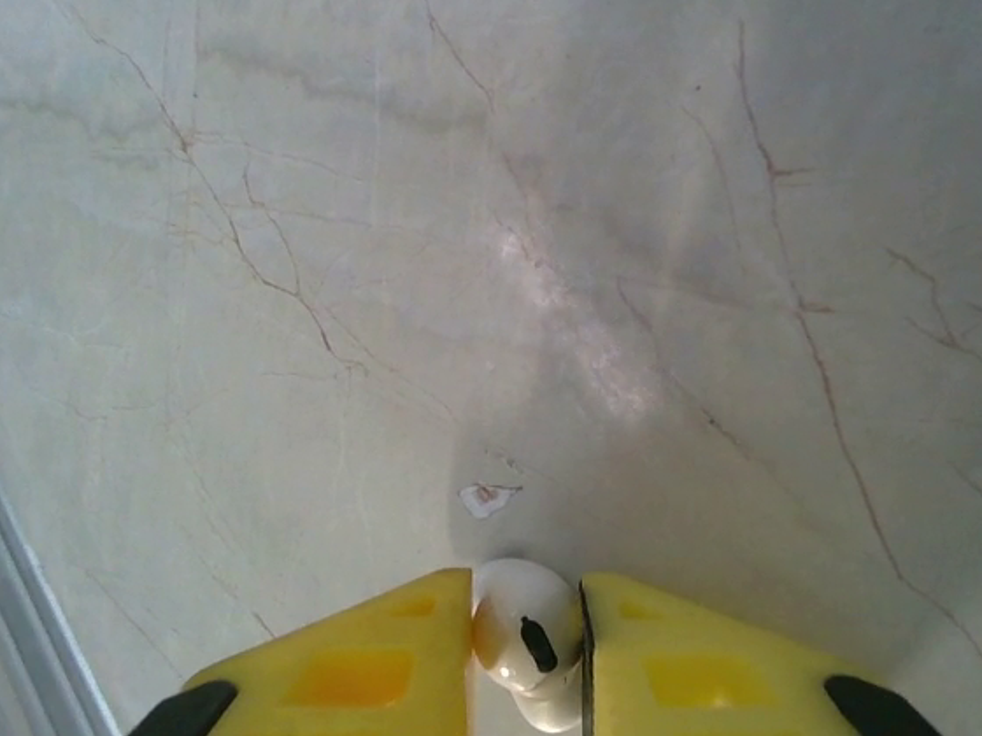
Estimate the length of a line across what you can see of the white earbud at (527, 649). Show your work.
Real size ≈ 2.3 cm
Endpoints: (527, 561), (527, 717)
Size in the image = 717 - 561 = 156 px
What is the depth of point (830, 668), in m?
0.065
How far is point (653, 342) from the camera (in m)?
0.084
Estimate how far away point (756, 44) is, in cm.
7.2
